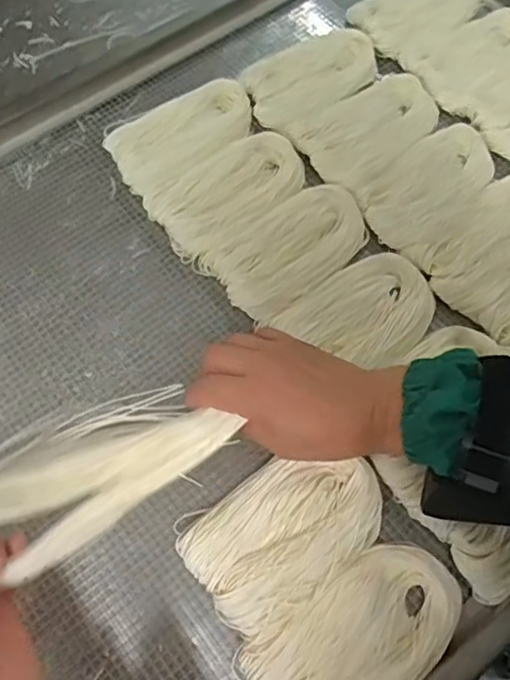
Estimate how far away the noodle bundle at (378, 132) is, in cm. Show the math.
Opposite edges: (416, 78), (324, 181)
Physical span: about 13.0 cm
Span in pixels = sqrt((416 - 324)^2 + (181 - 78)^2) = 138 px
Focal length: about 630 px
Distance from the camera = focal length * physical span / span in pixels = 630 * 13.0 / 138 = 59.3 cm
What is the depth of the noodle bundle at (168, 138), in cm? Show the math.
Opposite edges: (117, 168), (249, 98)
Physical span: about 13.8 cm
Span in pixels = sqrt((249 - 117)^2 + (168 - 98)^2) = 149 px
Distance from the camera = focal length * physical span / span in pixels = 630 * 13.8 / 149 = 58.3 cm
